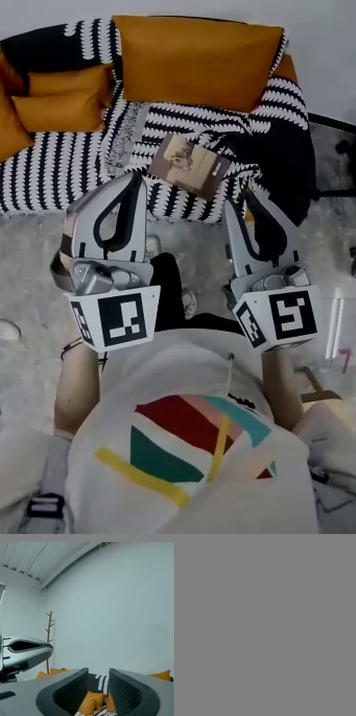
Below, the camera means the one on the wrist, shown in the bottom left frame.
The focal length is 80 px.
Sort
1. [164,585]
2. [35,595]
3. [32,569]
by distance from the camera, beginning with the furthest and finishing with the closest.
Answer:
[35,595] → [32,569] → [164,585]

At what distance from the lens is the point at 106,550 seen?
1.049 metres

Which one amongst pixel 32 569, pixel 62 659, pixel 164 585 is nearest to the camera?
pixel 164 585

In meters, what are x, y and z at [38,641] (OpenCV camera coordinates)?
(-0.115, 0.031, 0.191)

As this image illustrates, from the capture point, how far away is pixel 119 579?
34.67 inches

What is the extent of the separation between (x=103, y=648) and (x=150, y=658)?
1.605 feet

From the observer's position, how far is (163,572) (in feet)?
1.829

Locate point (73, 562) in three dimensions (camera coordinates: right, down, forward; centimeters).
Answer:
(-31.4, -140.9, 151.7)

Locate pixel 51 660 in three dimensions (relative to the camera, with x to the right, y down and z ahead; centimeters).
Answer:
(-68.4, 59.3, 153.6)

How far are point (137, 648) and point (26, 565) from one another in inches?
105.36

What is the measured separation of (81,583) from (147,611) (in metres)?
1.073

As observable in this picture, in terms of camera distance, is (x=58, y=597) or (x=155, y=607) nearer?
(x=155, y=607)

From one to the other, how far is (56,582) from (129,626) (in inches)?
76.81

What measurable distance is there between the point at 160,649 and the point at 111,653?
0.476 meters

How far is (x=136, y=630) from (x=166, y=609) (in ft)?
1.179

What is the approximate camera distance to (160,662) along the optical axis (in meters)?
0.555

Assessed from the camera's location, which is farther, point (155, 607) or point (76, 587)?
point (76, 587)

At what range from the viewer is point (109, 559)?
0.997 metres

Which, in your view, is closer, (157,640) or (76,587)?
(157,640)

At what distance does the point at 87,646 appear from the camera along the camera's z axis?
1.057 metres

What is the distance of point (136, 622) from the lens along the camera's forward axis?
0.729m

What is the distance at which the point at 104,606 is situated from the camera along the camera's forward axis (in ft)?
3.202

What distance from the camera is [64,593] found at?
5.071ft
